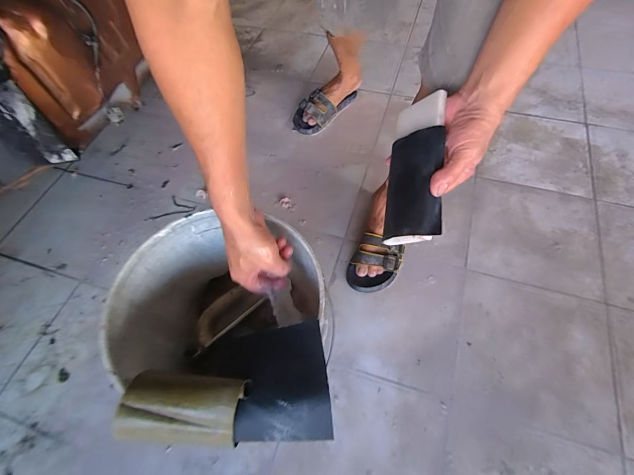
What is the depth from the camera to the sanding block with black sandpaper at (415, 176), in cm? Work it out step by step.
Edge pixels: (418, 101), (411, 243)
Real span across the line of sight: about 18.3 cm
Span in the image = sqrt((418 - 411)^2 + (243 - 101)^2) = 142 px
Focal length: about 340 px
Depth = focal length * real span / span in the image = 340 * 18.3 / 142 = 43.8 cm
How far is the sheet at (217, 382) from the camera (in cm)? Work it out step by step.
Edge pixels: (115, 411), (331, 398)
Real span across the line of sight: about 25.7 cm
Span in the image = sqrt((331 - 115)^2 + (411 - 398)^2) = 216 px
Depth = focal length * real span / span in the image = 340 * 25.7 / 216 = 40.5 cm
